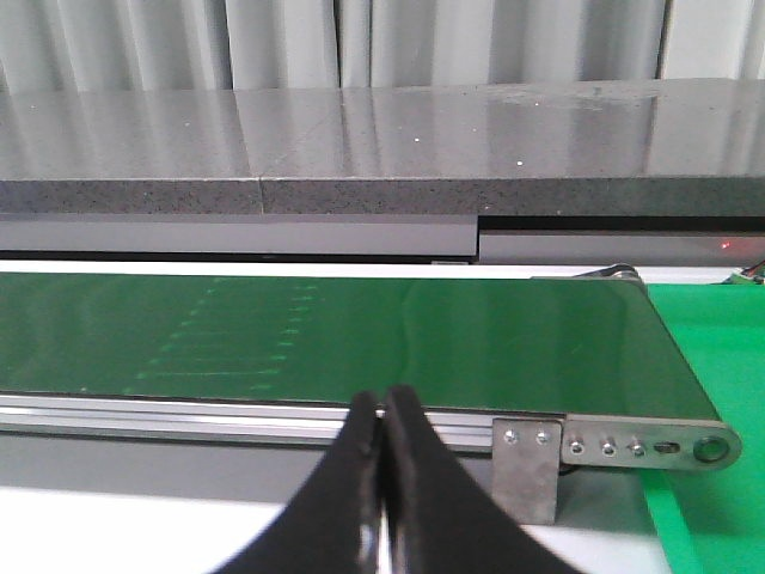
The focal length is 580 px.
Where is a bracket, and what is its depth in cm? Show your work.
Pixel: (524, 443)
Edge pixels: (493, 470), (557, 471)
Apparent span = √((557 − 493)² + (471 − 470)²) = 64 px
Physical span ≈ 3.2 cm
Distance from the camera = focal length × physical span ÷ apparent span = 580 × 3.2 ÷ 64 = 29.0 cm
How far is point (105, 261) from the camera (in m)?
0.659
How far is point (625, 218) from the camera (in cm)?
56.3
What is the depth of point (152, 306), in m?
0.414
